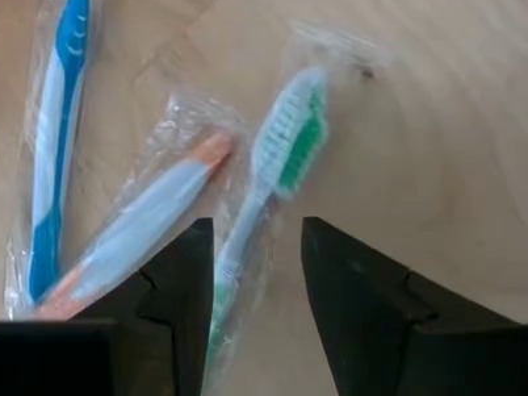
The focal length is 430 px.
1. If the arm swaps the places of the orange-tipped brush at 137,219 and the green toothbrush at 292,138, which way does the orange-tipped brush at 137,219 travel in the image, right or left?
Right.
2. If the orange-tipped brush at 137,219 slid into the green toothbrush at 292,138, which way would the green toothbrush at 292,138 get knocked from the camera's view, left or right?
Right.
3. Which has less clearance from the photo's bottom edge, the orange-tipped brush at 137,219 or the green toothbrush at 292,138?
The orange-tipped brush.
